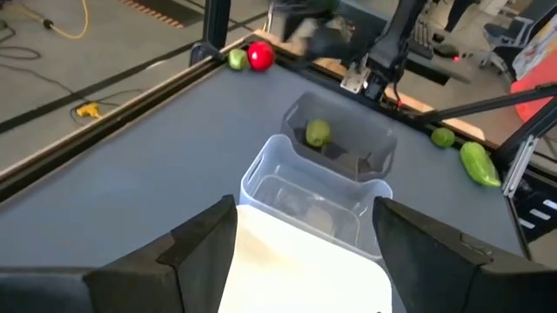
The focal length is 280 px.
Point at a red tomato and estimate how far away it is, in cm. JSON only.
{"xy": [259, 50], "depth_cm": 68.7}
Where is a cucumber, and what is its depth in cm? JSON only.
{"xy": [476, 161], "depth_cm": 64.2}
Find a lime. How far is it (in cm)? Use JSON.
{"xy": [441, 135], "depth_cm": 69.0}
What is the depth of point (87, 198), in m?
0.36
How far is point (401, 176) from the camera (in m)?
0.57
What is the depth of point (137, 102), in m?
0.50
